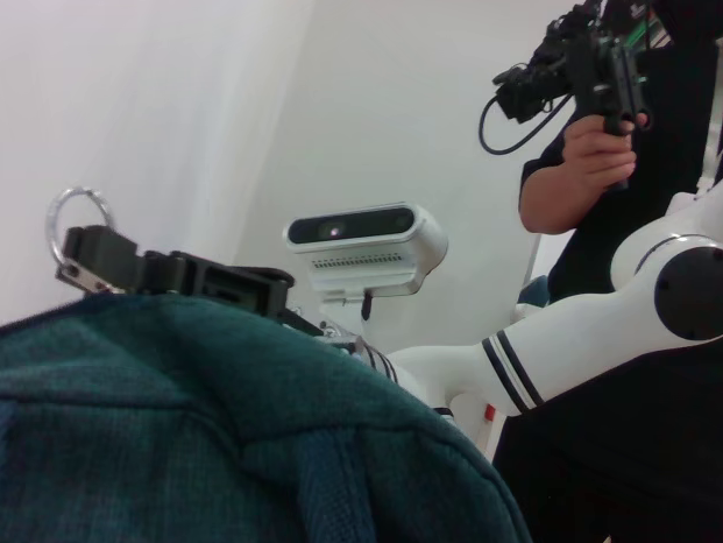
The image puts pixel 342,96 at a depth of 5.1 feet.
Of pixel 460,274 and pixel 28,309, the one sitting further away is pixel 460,274.
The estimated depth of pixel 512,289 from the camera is 5.3 feet.
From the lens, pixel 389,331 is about 5.2 feet away.
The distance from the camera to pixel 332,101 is 5.1 feet.
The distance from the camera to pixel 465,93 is 5.2 feet.
